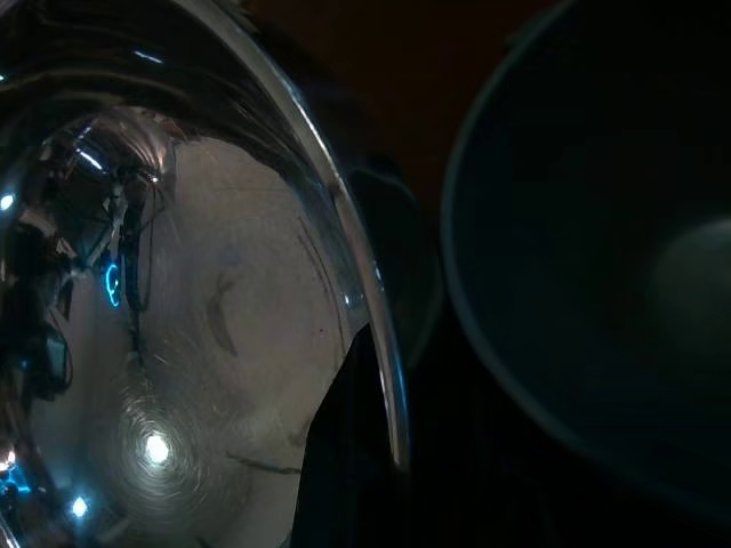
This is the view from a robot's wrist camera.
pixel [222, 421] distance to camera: 15 centimeters
